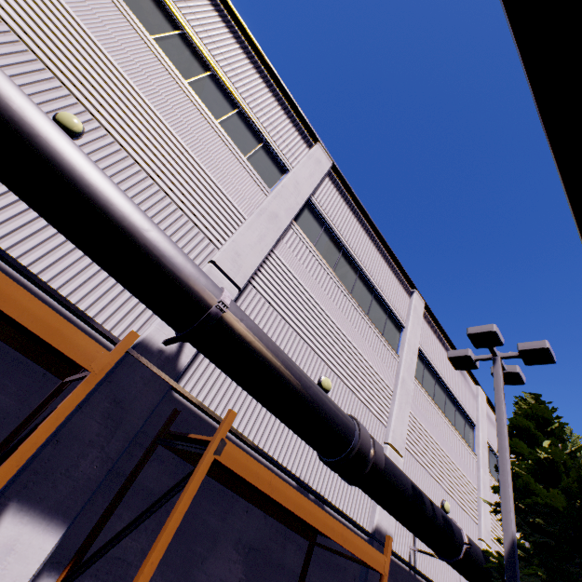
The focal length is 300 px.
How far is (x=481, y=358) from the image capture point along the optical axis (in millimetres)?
8625

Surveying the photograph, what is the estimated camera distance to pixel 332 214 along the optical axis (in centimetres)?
1112

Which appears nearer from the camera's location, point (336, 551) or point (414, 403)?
point (336, 551)

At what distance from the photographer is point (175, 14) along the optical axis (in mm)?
8073

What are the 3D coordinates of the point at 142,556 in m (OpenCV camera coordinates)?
(-2.30, 4.10, 4.59)

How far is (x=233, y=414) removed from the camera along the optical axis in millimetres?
4148

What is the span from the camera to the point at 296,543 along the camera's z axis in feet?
21.4

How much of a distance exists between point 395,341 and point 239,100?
33.8 feet

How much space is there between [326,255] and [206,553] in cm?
825

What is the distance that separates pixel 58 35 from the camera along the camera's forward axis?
5.73m

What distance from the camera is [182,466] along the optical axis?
5324mm

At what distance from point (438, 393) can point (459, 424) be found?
247 cm

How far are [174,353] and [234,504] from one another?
3.19 meters

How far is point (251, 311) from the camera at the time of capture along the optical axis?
7301 millimetres

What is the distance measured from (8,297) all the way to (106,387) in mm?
2323

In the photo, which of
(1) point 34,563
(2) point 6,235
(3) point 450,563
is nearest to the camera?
(1) point 34,563

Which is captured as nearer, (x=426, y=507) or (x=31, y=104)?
(x=31, y=104)

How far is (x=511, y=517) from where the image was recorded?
5.83 metres

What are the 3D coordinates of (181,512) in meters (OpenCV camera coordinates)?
(-1.26, 2.53, 3.39)

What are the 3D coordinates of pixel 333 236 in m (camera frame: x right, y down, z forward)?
(1.58, -1.99, 10.96)

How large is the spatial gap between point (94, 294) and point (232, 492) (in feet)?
14.8

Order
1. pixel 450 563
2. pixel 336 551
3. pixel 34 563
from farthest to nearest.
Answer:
pixel 450 563 > pixel 336 551 > pixel 34 563

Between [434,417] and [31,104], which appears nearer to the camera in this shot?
[31,104]
